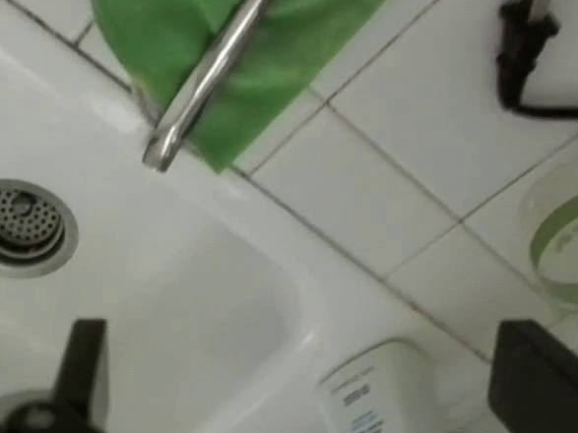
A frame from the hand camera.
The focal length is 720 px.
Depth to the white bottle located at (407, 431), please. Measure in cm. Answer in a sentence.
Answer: The distance between the lens and the white bottle located at (407, 431) is 42 cm.
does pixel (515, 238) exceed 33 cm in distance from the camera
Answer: yes
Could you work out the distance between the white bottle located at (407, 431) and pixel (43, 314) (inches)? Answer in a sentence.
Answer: Measured in 3D, the distance from the white bottle located at (407, 431) to pixel (43, 314) is 15 in.
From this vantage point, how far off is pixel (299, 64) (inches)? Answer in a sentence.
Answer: Measured from the camera, pixel (299, 64) is 13 in away.
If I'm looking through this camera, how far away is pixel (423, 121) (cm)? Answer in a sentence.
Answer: Pixel (423, 121) appears at a camera distance of 38 cm.
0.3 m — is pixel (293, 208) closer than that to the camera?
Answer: no
